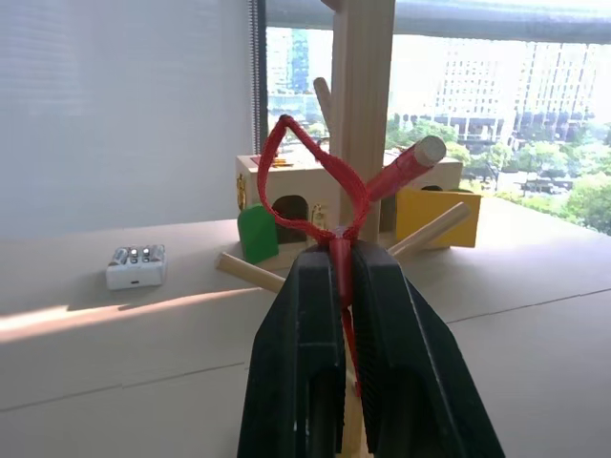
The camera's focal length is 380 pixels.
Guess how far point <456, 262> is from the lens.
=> ~530 millimeters
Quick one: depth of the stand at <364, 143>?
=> ~144 millimeters
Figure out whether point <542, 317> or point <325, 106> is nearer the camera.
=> Point <325, 106>
